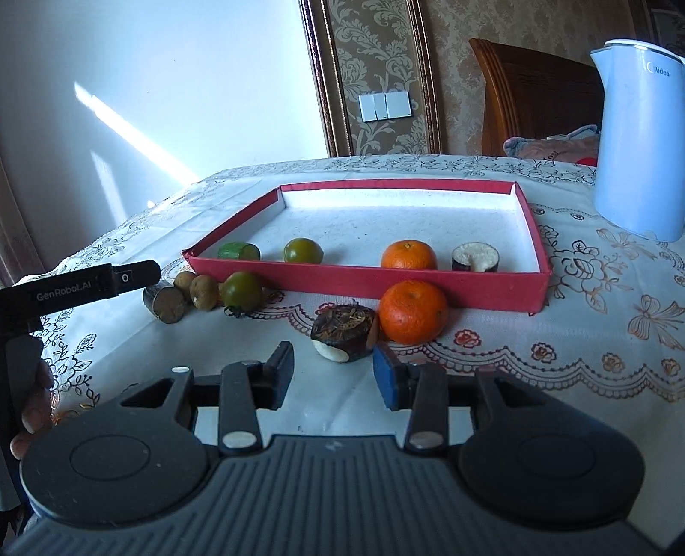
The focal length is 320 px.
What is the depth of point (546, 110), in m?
0.998
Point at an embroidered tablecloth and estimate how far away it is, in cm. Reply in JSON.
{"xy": [600, 342], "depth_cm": 15.3}
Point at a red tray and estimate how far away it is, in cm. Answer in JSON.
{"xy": [485, 291], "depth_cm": 19.7}
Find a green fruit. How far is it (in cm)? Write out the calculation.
Pixel: (303, 250)
Endpoints: (283, 250), (322, 251)
Span in the image = √((322 - 283)² + (251 - 250)²) = 39 px
Real span ≈ 3.5 cm
Distance from the camera = focal length · real span / span in the image = 320 · 3.5 / 39 = 28.7 cm
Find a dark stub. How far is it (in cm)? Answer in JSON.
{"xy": [165, 304], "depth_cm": 25.5}
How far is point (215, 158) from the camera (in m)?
0.956
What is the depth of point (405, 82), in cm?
91.5
